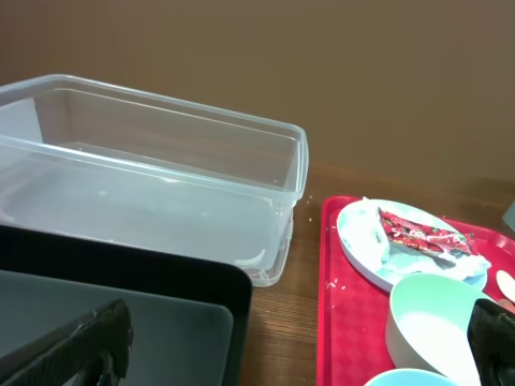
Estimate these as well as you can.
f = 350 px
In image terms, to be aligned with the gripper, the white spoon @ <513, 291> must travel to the left.
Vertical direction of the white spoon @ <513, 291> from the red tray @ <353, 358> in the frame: up
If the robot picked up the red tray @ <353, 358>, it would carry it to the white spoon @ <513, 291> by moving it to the right in the frame.
